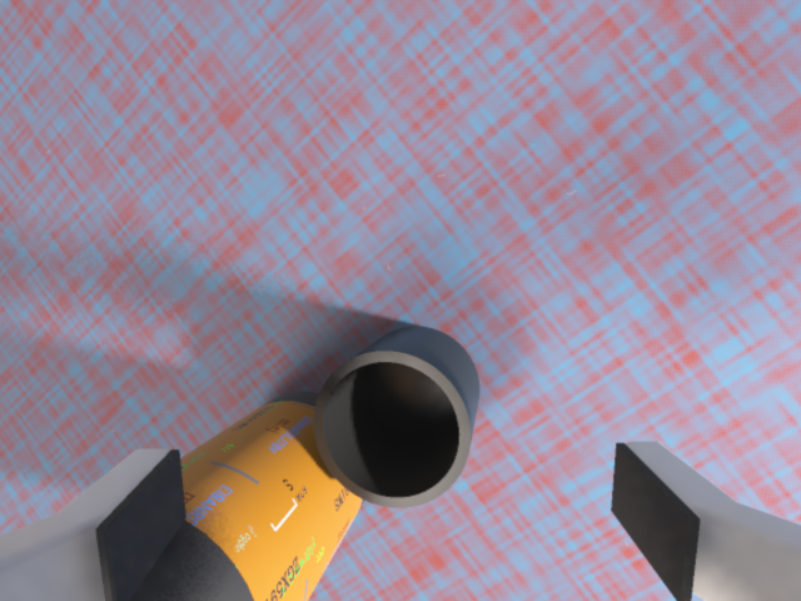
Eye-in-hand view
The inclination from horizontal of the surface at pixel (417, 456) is 90°.
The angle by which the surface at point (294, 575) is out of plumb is 0°.
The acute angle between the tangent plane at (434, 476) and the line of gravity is 1°.
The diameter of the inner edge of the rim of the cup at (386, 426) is 47 millimeters.
